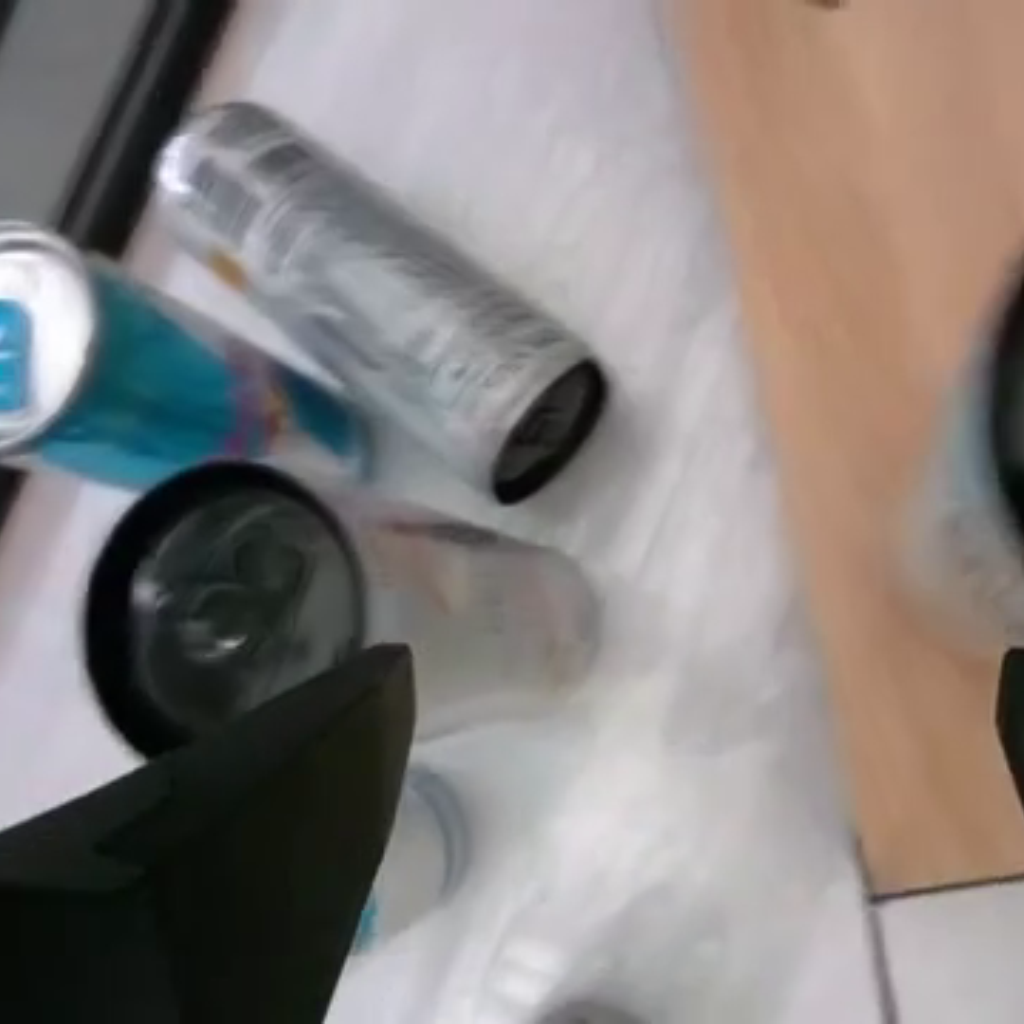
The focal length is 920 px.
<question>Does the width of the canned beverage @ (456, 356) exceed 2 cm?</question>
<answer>Yes</answer>
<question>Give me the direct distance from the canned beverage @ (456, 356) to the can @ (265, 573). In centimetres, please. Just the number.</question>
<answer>11.9</answer>
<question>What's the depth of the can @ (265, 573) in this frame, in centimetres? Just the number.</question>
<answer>15.5</answer>
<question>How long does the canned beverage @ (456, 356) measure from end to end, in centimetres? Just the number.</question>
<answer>16.0</answer>
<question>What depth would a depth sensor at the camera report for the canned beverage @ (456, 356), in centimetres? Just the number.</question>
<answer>25.9</answer>
